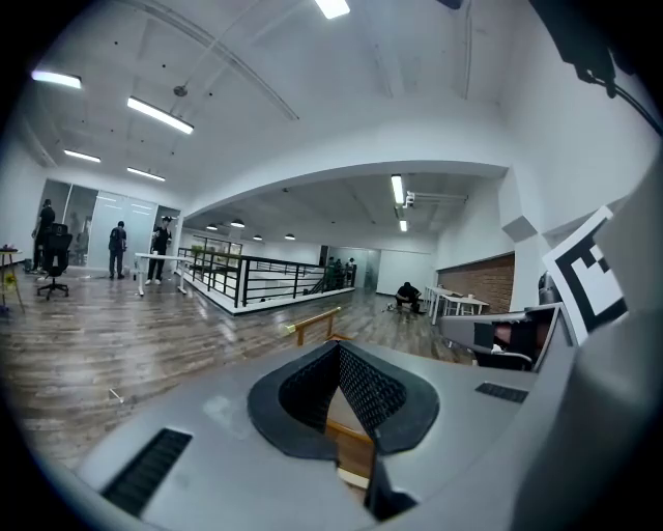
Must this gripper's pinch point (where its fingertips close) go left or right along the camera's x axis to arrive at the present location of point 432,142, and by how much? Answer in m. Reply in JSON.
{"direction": "right", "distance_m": 0.963}

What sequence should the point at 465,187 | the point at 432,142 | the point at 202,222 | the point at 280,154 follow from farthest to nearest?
the point at 202,222, the point at 465,187, the point at 280,154, the point at 432,142

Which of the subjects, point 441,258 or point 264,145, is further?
point 441,258

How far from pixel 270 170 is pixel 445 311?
4058 mm

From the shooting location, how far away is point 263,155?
2.304 metres

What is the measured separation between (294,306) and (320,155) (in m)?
3.015

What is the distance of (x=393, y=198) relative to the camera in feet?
13.484

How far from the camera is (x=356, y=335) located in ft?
7.558

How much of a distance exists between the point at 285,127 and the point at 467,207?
378.2 cm

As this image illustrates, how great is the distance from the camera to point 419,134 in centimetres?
123.6

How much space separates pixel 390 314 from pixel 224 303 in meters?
3.645

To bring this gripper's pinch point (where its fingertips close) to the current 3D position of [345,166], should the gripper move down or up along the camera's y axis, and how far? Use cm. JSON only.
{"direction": "up", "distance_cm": 115.6}

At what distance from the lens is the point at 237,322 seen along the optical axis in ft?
6.807

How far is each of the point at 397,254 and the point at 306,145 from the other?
490.9cm

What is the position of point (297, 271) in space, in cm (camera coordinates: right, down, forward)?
(-89.3, 14.2, 370.7)

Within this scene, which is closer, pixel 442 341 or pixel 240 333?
pixel 240 333

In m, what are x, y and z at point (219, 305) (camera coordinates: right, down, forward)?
(-2.123, 0.736, 2.453)

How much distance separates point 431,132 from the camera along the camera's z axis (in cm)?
117.7

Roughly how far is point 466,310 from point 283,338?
117.77 inches

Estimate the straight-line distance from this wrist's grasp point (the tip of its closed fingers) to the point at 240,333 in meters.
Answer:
2.238

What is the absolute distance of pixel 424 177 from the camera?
279.0 cm

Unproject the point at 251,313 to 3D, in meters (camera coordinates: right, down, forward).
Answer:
(-1.494, 0.865, 2.543)

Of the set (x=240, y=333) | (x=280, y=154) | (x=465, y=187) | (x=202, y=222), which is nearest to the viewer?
(x=240, y=333)

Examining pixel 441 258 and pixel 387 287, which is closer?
pixel 441 258

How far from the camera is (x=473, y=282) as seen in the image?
2.365 metres

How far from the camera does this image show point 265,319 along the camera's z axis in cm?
240.1

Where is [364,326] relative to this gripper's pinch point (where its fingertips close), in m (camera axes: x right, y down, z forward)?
(0.528, 1.071, 2.655)
